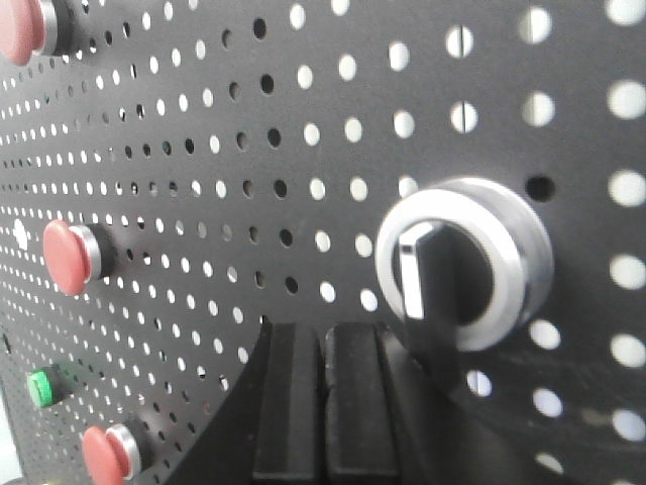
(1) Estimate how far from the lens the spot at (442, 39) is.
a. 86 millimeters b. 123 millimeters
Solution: b.
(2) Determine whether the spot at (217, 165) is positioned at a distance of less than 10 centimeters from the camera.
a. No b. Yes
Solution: a.
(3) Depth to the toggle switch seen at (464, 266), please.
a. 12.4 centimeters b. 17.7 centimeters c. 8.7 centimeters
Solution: a.
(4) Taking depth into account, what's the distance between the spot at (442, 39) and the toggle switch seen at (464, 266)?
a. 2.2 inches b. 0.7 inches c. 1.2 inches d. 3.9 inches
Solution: a.
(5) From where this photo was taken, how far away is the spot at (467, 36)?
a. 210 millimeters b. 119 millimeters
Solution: b.
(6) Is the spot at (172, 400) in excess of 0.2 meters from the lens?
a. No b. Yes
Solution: b.
